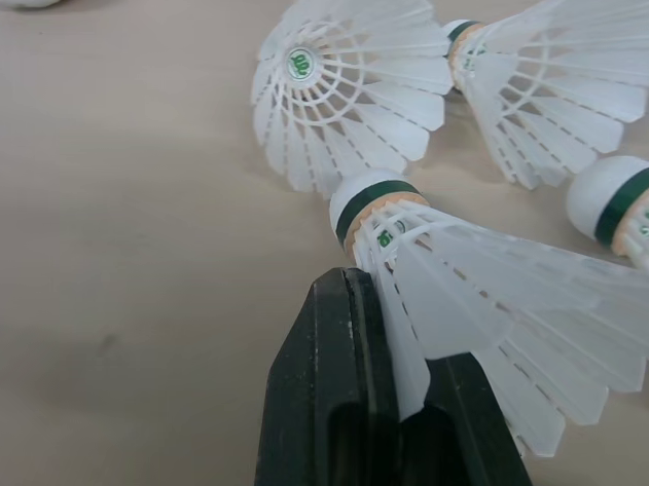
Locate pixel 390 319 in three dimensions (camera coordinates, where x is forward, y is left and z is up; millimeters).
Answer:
(70, -12, -13)

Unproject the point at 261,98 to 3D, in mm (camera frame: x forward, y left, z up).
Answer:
(144, 23, 52)

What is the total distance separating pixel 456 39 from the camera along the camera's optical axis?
0.497 feet

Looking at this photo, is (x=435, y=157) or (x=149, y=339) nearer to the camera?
(x=149, y=339)

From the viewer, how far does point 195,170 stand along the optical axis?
5.40 inches

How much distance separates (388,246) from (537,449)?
0.174 feet

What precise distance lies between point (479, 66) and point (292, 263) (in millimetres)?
99

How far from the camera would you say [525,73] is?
13.6cm

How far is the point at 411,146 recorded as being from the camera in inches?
5.51

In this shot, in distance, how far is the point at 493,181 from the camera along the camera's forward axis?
5.17 inches

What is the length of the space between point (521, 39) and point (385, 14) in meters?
0.048

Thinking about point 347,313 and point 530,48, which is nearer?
point 347,313

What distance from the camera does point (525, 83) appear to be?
0.137m

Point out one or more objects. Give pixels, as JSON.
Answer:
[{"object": "white feathered shuttlecock", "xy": [462, 294]}]

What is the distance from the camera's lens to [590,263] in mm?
77

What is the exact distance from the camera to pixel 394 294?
0.075 meters

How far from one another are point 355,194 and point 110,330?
73 mm

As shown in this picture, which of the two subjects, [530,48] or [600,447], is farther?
[530,48]
